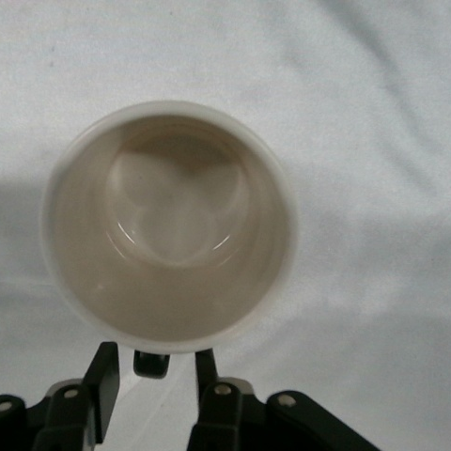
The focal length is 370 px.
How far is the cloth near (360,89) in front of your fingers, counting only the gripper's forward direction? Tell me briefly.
Roughly 5.9 centimetres.
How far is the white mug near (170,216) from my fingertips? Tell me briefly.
8.0 centimetres, roughly.
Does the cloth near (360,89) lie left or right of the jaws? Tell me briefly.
The cloth near (360,89)? right.
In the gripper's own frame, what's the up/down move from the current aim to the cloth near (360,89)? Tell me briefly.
Roughly 13.3 centimetres up.
